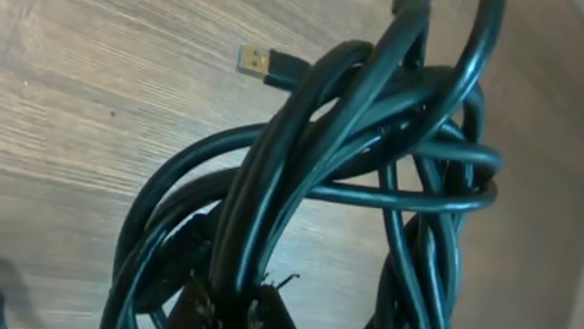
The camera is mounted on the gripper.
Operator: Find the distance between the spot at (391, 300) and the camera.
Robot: 15.1 centimeters.
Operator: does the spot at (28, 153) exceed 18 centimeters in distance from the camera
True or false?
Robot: True.
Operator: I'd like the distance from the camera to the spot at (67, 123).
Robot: 26.3 centimeters.
